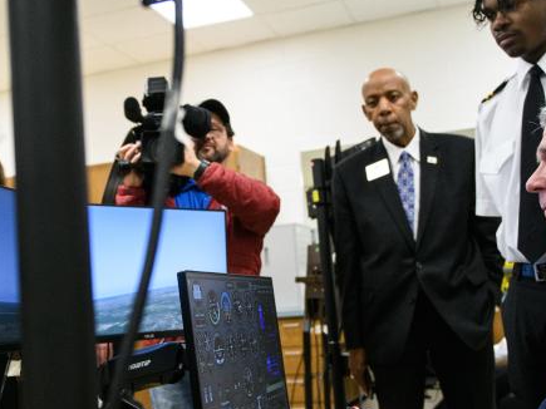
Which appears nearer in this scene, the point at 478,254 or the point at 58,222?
the point at 58,222

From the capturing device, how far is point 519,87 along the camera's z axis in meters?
2.23

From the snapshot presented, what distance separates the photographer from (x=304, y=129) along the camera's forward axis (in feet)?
19.6

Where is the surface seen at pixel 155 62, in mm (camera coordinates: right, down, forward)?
(-1009, -1209, 6341)

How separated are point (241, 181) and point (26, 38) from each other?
5.60ft

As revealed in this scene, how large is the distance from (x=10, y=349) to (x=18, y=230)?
82 centimetres

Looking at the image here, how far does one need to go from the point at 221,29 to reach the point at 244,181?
3.86 metres

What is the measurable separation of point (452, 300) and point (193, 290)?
1623mm

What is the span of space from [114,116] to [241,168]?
5.50 ft

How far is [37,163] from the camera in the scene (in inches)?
16.3

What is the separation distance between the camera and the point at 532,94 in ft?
7.13

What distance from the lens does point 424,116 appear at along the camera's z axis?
225 inches

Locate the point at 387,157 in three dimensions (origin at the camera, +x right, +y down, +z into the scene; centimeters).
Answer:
(41, -17, 282)

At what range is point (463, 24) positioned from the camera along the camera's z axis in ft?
18.7

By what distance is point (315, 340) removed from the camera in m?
4.63

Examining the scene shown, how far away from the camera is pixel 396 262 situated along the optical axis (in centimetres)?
263

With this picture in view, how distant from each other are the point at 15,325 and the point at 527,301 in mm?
1352

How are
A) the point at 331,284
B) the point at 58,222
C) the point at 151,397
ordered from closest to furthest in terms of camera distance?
the point at 58,222
the point at 151,397
the point at 331,284

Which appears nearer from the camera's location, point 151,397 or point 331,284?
point 151,397

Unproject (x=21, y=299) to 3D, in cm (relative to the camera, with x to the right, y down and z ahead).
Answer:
(-14, 5, 41)

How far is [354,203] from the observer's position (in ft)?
9.16

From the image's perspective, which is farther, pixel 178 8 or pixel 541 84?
pixel 541 84

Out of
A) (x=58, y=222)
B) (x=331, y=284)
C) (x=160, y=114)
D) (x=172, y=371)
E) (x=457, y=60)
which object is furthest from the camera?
(x=457, y=60)
